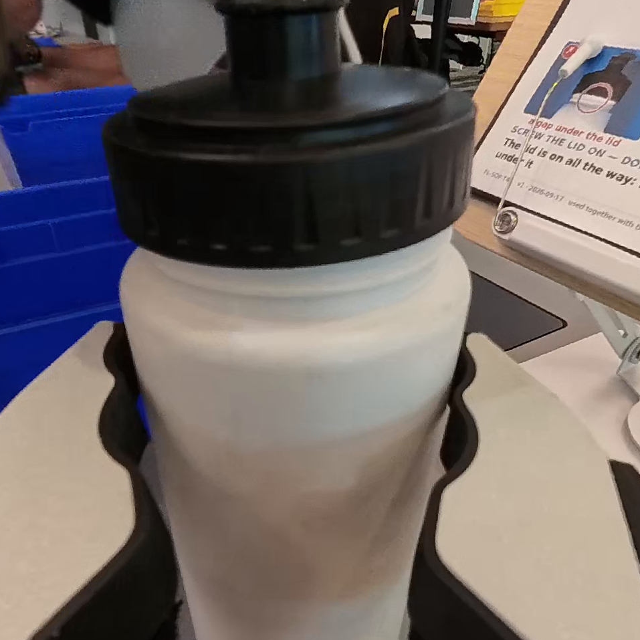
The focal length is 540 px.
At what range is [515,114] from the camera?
0.978 feet

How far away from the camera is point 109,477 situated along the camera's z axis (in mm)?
79

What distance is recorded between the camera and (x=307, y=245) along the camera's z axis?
0.079m

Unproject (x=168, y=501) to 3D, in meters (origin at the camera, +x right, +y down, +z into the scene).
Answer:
(-0.036, 0.043, 0.121)

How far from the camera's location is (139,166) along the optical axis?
3.19 inches

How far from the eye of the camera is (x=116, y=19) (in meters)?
0.147

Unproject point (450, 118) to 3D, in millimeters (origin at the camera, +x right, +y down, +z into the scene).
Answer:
(19, -29, 85)

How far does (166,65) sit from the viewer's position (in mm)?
149

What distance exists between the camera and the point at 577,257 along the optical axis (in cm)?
24.0

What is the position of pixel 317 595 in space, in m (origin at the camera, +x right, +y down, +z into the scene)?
(-0.001, 0.063, 0.117)

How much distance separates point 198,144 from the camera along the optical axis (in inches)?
3.09

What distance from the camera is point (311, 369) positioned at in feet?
0.284
